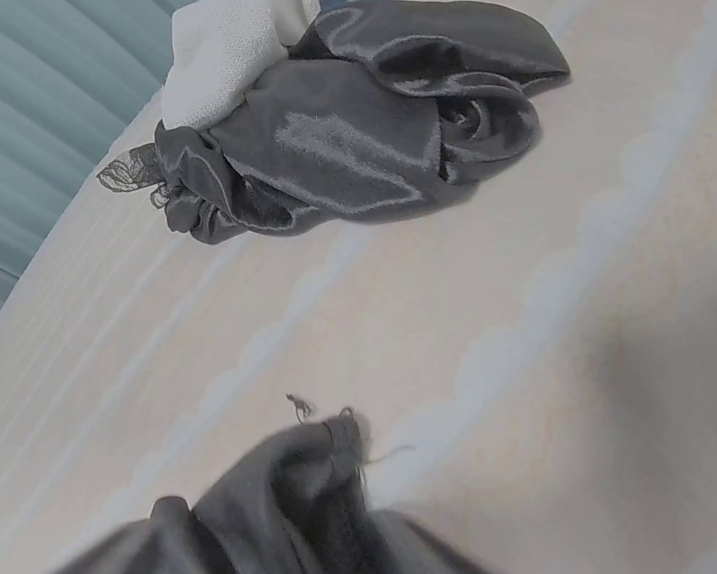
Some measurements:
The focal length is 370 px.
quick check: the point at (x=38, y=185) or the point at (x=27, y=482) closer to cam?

the point at (x=27, y=482)

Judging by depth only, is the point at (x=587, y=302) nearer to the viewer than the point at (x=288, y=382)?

yes

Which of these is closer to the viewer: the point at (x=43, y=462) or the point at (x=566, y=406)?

the point at (x=566, y=406)

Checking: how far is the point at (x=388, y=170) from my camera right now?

5.4 inches

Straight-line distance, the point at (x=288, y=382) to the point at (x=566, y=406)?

3.6 inches

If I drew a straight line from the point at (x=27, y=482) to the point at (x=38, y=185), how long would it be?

54.5 inches

